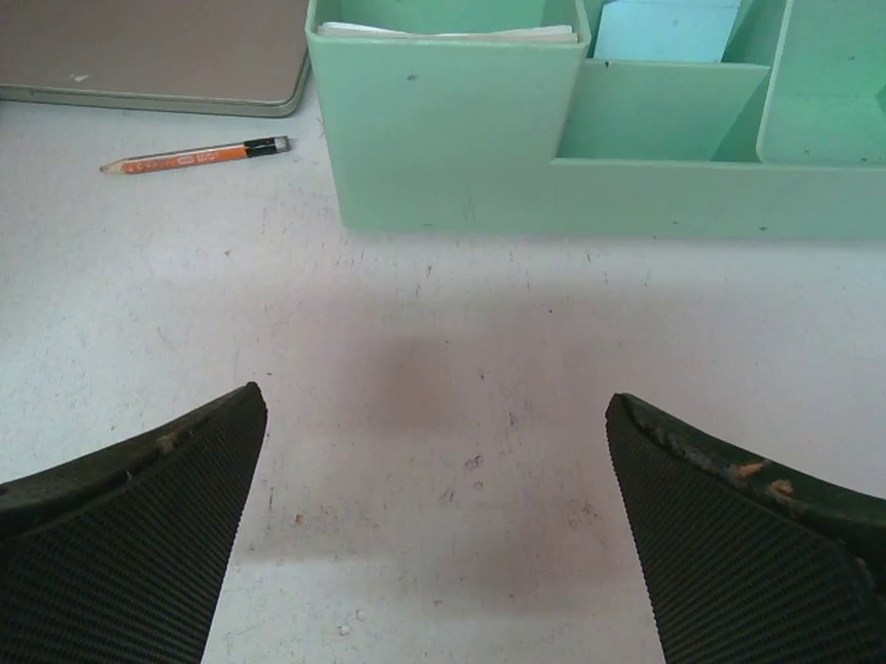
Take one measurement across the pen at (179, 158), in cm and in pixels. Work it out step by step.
True span ≈ 8.6 cm
Edge pixels: (100, 170), (289, 143)
Span in pixels = √((289 - 100)² + (170 - 143)²) = 191 px
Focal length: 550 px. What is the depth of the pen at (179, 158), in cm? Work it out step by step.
Distance from the camera = focal length · true span / span in pixels = 550 · 8.6 / 191 = 24.8 cm
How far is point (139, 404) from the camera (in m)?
0.20
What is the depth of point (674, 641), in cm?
10.1
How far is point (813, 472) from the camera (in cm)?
19.9
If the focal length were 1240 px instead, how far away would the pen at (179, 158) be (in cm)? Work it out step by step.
Distance from the camera = focal length · true span / span in pixels = 1240 · 8.6 / 191 = 55.8 cm
